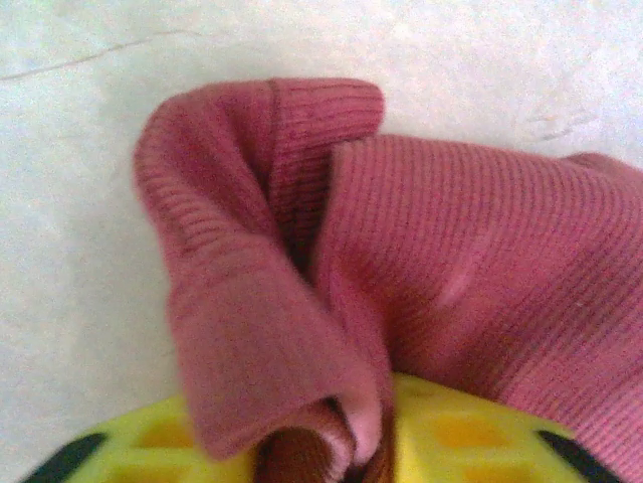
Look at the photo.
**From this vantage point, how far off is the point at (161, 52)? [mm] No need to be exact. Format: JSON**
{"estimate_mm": 66}

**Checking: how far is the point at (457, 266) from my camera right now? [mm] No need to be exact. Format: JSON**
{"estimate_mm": 71}

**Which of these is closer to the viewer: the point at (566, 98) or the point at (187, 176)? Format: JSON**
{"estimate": "point at (187, 176)"}

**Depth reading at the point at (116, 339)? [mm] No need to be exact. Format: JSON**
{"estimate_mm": 80}

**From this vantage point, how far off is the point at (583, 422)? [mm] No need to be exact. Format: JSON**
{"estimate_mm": 75}

